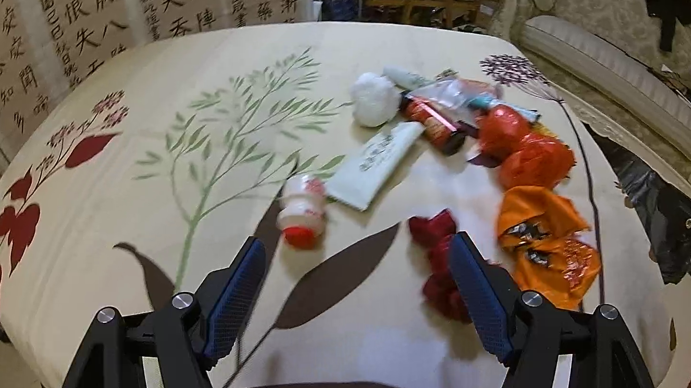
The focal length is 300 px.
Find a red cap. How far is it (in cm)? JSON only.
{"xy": [300, 237], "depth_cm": 15.5}
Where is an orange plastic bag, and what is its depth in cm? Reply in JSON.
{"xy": [551, 220], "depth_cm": 13.5}
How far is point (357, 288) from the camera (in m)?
0.15
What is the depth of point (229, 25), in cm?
85.1
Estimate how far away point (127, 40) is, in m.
0.62
